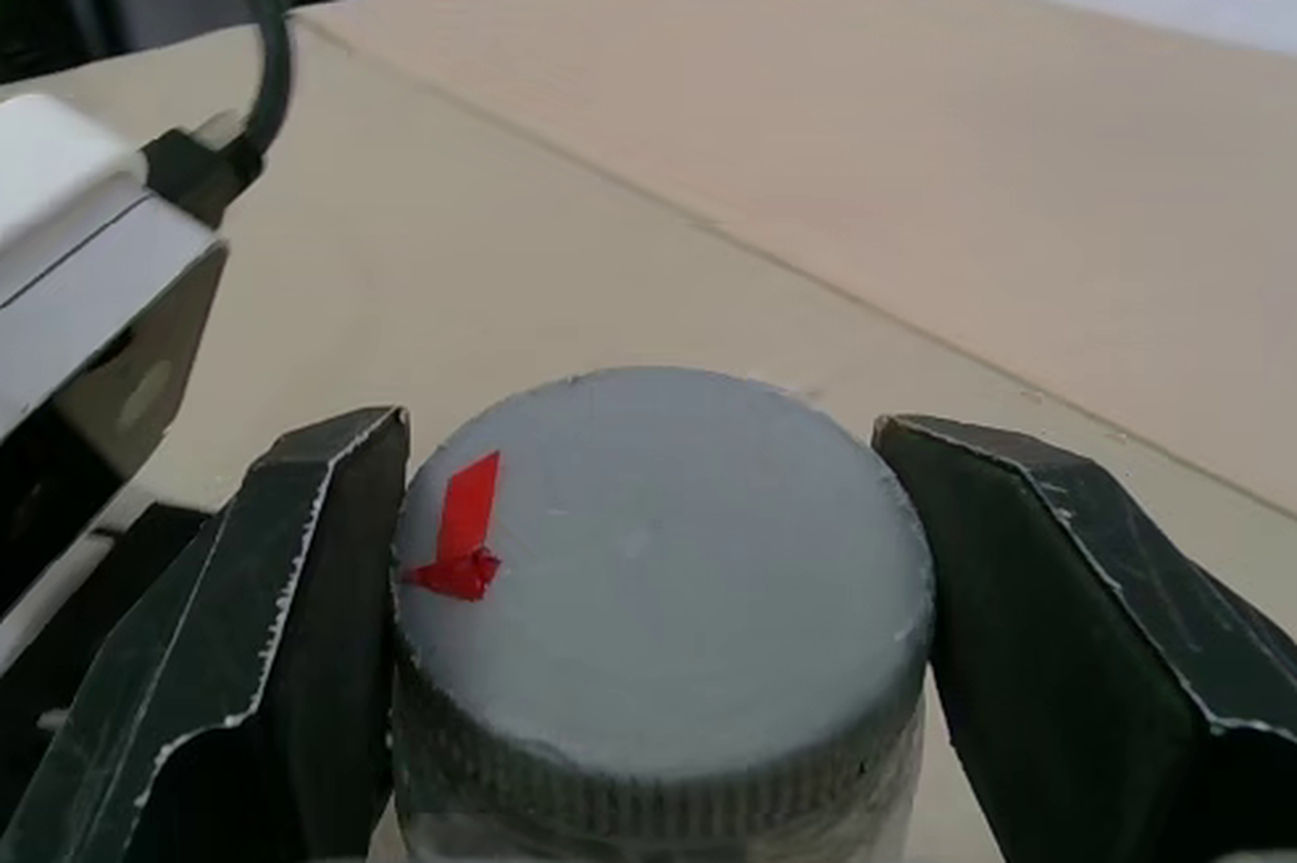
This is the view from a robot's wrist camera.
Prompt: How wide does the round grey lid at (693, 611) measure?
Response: 4.3 cm wide.

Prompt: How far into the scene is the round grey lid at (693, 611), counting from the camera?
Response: About 8.0 cm.

